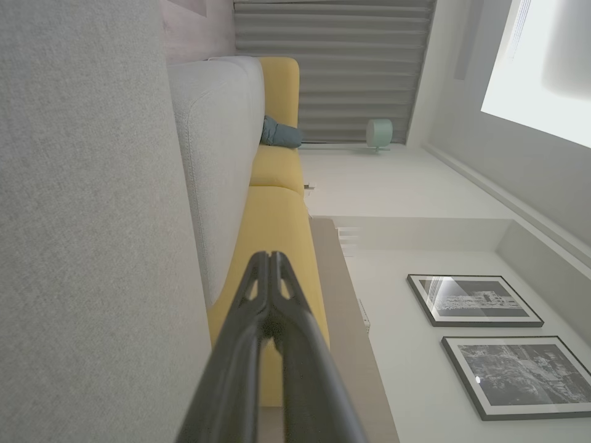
The estimated depth of the spot at x=37, y=167 from the camera is 0.15 metres.
The depth of the spot at x=510, y=179 is 2.57 metres.
The camera sees the spot at x=50, y=248 at a depth of 0.15 metres.
Ranking the spot at x=253, y=42 and the spot at x=330, y=251 by depth, the farther comes out as the spot at x=253, y=42.
For the spot at x=562, y=204 versus the spot at x=329, y=42, the deeper object is the spot at x=329, y=42.
